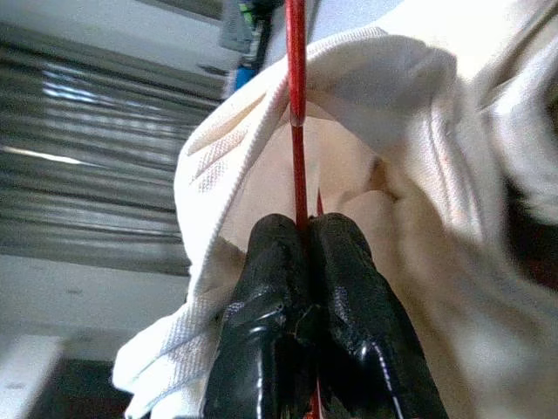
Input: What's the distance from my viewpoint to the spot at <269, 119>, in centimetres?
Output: About 8.9 cm
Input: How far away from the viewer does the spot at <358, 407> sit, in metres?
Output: About 0.057 m
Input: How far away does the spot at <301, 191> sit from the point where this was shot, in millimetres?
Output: About 96 mm
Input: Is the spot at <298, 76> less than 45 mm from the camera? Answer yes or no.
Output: No
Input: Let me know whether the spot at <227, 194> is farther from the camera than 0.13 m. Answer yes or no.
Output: No
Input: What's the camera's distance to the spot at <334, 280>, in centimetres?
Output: About 6.7 cm
